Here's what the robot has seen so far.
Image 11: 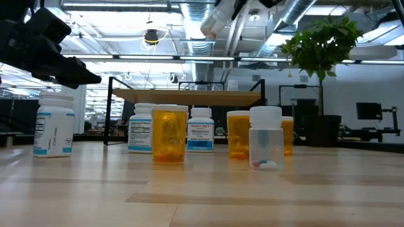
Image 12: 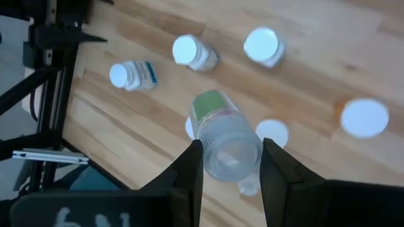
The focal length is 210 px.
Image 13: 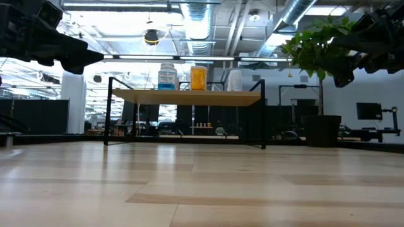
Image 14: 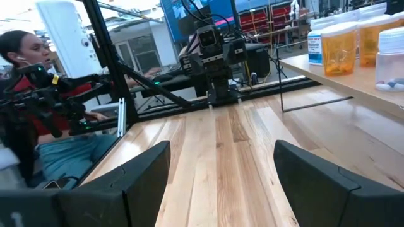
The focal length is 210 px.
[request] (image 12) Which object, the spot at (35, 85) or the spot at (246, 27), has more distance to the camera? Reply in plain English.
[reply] Comparing the spot at (35, 85) with the spot at (246, 27), the object at greater depth is the spot at (35, 85).
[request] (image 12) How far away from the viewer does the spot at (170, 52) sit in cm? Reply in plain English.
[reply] The distance from the camera to the spot at (170, 52) is 39.0 centimetres.
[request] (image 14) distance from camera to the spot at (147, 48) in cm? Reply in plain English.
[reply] Measured from the camera, the spot at (147, 48) is 385.7 centimetres away.
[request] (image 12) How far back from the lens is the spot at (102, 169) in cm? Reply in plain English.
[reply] The spot at (102, 169) sits 52.1 centimetres from the camera.
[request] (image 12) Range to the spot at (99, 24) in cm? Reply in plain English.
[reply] The range from the camera to the spot at (99, 24) is 44.6 centimetres.
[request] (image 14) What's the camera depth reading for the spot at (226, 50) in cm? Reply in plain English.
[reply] The distance from the camera to the spot at (226, 50) comes out to 54.9 centimetres.
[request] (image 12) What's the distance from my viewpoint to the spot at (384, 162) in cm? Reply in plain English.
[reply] From the look of it, the spot at (384, 162) is 28.9 centimetres from the camera.
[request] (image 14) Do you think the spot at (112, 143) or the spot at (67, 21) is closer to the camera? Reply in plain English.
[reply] In the depth comparison of the spot at (112, 143) and the spot at (67, 21), the closer one is the spot at (112, 143).
